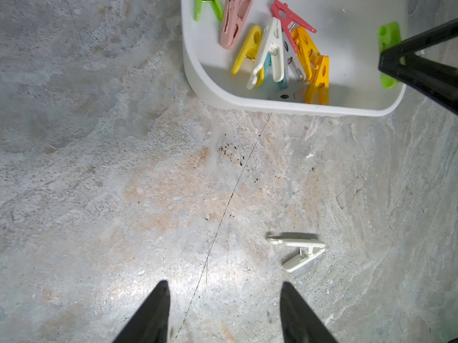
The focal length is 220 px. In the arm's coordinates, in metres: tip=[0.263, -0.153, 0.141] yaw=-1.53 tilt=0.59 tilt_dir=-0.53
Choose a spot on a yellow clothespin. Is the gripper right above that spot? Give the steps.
Yellow clothespin: at (319, 83)
Going straight down, the gripper lands at: (179, 221)
Gap right in the image ≈ 0.163 m
Gap up in the image ≈ 0.144 m
Image right, in the arm's axes = (cos(yaw), sin(yaw)) = (cos(-1.53), sin(-1.53)) = (0.041, -0.999)
Image up, in the arm's axes = (-sin(yaw), cos(yaw)) = (0.999, 0.041)
Move = gap right · image right + gap up · image up = 0.163 · (0.041, -0.999) + 0.144 · (0.999, 0.041) = (0.151, -0.157) m
New position = tip + move = (0.263, -0.153) + (0.151, -0.157) = (0.414, -0.310) m
Length of the move = √(0.151² + (-0.157)²) = 0.218 m
Lined up (within 0.02 m)? 0.218 ≥ 0.02, so no
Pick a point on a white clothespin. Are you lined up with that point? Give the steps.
White clothespin: at (310, 248)
Going straight down, the gripper lands at: (179, 221)
Gap right in the image ≈ 0.151 m
Gap up in the image ≈ -0.039 m
Image right, in the arm's axes = (cos(yaw), sin(yaw)) = (cos(-1.53), sin(-1.53)) = (0.041, -0.999)
Image up, in the arm's axes = (-sin(yaw), cos(yaw)) = (0.999, 0.041)
Move = gap right · image right + gap up · image up = 0.151 · (0.041, -0.999) + (-0.039) · (0.999, 0.041) = (-0.033, -0.152) m
New position = tip + move = (0.263, -0.153) + (-0.033, -0.152) = (0.230, -0.305) m
Length of the move = √((-0.033)² + (-0.152)²) = 0.156 m
Lined up (within 0.02 m)? 0.156 ≥ 0.02, so no
